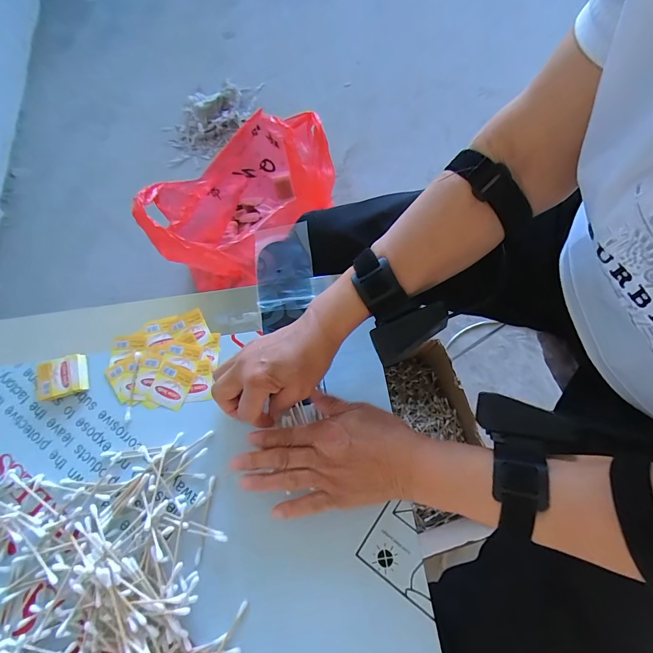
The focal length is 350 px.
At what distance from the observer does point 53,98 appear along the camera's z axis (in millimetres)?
1169

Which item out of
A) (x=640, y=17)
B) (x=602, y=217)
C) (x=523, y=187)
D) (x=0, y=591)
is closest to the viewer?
(x=640, y=17)

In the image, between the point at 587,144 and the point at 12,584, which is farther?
the point at 12,584

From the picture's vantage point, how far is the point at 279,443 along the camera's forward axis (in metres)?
0.328

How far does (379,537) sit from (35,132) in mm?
1454

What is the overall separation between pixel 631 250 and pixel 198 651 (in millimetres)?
433

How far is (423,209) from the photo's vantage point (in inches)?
11.49

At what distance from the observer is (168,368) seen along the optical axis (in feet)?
1.236

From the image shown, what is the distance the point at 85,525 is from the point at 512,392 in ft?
2.690

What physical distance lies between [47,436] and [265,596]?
269 mm

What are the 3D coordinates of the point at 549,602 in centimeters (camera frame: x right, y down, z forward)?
(18.7, 23.1, 29.3)

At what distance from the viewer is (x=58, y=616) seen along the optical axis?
30.1cm

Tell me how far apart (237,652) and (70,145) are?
134.8 centimetres

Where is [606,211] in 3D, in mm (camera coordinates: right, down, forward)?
(163, -67, 204)

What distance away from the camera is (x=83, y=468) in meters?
0.347

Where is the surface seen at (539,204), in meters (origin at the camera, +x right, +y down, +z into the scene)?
(0.174, -0.100, 0.286)

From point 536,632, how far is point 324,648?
0.579 feet

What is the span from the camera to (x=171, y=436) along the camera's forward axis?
356 mm

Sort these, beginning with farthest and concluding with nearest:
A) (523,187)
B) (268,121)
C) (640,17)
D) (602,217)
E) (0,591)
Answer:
1. (268,121)
2. (0,591)
3. (523,187)
4. (602,217)
5. (640,17)

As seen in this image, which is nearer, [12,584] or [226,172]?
[12,584]

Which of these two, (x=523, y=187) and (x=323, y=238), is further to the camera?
(x=323, y=238)

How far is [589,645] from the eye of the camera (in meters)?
0.265

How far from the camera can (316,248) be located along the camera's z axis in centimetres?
41.4
